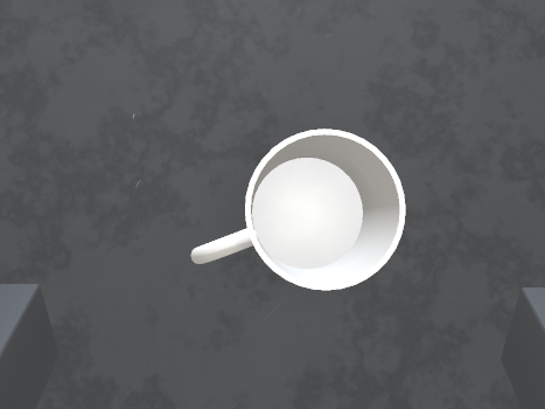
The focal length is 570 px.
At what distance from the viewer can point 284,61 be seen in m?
0.396

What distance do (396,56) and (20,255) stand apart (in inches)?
11.51

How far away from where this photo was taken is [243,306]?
389mm

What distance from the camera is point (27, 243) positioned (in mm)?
386

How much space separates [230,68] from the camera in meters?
0.395

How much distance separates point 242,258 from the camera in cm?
39.0

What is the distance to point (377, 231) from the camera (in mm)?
334

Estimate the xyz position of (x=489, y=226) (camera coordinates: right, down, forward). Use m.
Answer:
(0.151, 0.015, 0.396)

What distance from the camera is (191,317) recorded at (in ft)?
1.273

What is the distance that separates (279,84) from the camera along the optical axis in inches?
15.56

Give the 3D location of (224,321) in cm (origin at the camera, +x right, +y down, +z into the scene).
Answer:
(-3.2, 8.0, 38.8)

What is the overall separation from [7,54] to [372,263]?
28.6 cm

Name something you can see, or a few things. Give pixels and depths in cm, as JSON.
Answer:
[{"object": "mug", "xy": [320, 212], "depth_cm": 38.9}]

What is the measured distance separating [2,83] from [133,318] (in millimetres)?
184
